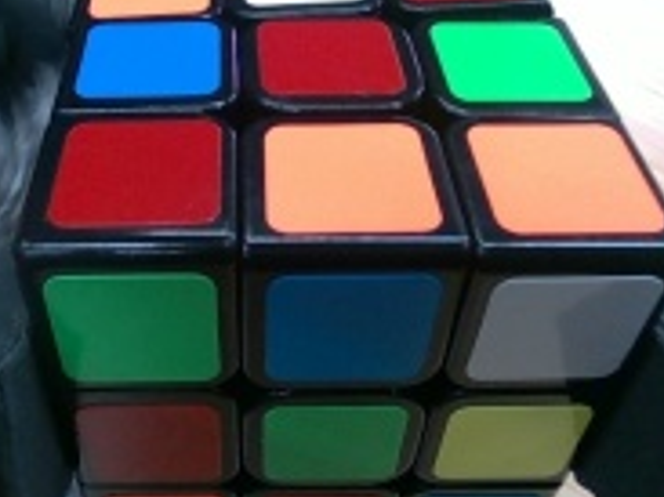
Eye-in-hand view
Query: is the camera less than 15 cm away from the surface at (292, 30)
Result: Yep
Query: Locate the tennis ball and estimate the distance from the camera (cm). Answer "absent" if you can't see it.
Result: absent
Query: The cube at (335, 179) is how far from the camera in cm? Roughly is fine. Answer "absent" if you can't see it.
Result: About 7 cm
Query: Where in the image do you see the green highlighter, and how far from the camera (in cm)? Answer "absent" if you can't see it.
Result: absent
